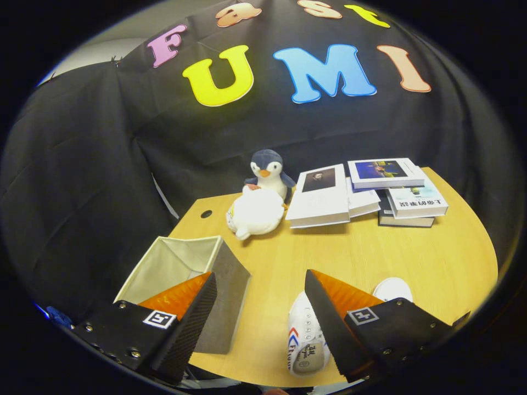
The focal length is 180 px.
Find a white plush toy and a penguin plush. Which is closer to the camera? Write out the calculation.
White plush toy: at (256, 212), depth ≈ 50.5 cm
Penguin plush: at (270, 179), depth ≈ 58.0 cm
Depths: 50.5 < 58.0
Closer to the camera: white plush toy
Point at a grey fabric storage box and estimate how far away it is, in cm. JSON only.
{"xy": [178, 258], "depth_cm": 42.7}
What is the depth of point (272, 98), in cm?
60.5
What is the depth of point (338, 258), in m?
0.38
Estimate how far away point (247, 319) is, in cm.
31.8
